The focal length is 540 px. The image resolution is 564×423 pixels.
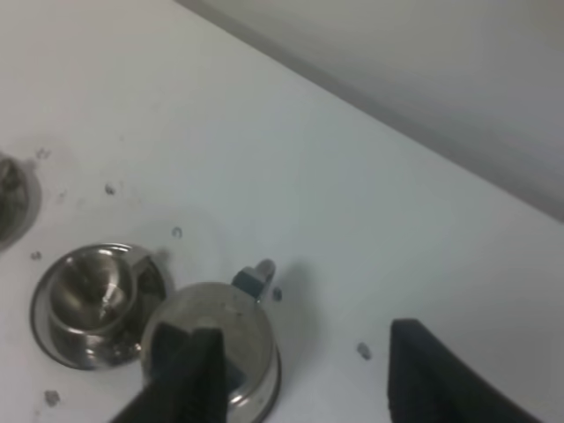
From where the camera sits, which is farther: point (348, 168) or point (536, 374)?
point (348, 168)

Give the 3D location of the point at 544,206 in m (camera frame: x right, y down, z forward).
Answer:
(0.240, -0.005, 0.501)

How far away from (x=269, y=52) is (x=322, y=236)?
0.787 ft

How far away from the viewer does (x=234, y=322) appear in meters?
0.30

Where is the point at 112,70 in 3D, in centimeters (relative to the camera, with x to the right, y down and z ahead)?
(-15.7, -13.0, 49.6)

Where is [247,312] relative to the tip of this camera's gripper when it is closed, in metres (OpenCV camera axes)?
(-0.024, 0.027, 0.186)

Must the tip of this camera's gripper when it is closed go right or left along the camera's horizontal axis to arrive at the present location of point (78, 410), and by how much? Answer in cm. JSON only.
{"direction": "left", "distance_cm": 3.7}

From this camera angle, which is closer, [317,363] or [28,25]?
[317,363]

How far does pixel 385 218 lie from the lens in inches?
17.53

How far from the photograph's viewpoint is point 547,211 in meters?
0.50

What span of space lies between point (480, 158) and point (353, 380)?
254mm

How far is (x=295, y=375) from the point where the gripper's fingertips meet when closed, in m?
0.28

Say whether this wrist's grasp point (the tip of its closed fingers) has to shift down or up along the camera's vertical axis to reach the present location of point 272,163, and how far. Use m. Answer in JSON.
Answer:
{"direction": "up", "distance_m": 0.072}

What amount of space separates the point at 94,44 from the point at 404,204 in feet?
1.05

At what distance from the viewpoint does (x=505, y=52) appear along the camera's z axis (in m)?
0.42

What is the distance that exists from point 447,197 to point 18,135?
367 mm

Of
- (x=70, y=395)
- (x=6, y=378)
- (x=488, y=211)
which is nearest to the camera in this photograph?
(x=70, y=395)

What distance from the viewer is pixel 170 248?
0.42m

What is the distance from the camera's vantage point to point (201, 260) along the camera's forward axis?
0.42m

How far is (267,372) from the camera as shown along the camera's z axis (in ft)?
0.98

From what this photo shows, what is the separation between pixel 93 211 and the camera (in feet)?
1.41

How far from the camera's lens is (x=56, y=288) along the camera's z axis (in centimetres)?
36.2

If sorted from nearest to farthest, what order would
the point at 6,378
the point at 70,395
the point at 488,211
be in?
1. the point at 70,395
2. the point at 6,378
3. the point at 488,211

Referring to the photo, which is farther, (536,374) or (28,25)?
(28,25)

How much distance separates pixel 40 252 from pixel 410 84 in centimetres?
34.7

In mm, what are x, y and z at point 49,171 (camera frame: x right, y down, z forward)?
(-192, -34, 444)

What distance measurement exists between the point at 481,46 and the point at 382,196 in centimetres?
14.1
